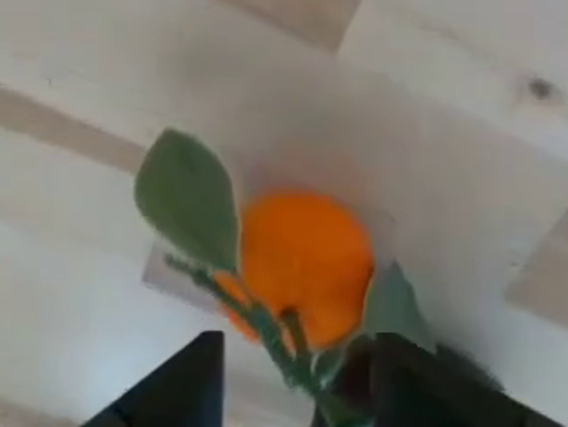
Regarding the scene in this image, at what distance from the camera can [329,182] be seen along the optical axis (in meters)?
0.164

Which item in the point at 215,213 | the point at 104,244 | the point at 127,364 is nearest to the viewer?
the point at 215,213

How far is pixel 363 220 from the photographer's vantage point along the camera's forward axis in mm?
168

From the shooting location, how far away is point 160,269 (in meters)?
0.181

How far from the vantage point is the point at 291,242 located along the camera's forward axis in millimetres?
147

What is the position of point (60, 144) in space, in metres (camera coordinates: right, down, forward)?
(-0.063, -0.019, 0.165)

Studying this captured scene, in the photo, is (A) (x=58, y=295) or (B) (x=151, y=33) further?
(A) (x=58, y=295)

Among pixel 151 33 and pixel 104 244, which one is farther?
pixel 104 244

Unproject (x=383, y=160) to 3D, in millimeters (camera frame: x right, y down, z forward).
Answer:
(26, -14, 160)

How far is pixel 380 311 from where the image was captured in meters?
0.153

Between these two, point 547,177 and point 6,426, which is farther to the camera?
point 6,426

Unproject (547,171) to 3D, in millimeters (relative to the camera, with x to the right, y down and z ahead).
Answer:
(68, -10, 158)

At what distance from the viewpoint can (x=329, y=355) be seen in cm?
14.8

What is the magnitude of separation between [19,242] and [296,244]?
93mm

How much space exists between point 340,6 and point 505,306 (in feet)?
0.318

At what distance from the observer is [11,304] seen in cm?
19.2

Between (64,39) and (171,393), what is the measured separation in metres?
0.111

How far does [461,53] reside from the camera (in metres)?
0.147

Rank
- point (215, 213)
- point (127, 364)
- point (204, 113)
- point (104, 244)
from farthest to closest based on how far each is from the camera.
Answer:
point (127, 364)
point (104, 244)
point (204, 113)
point (215, 213)

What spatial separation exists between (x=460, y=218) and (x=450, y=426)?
0.325ft

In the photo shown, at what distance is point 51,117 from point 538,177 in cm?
13.1

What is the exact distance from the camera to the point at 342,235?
0.153 metres

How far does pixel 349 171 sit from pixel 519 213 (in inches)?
1.85
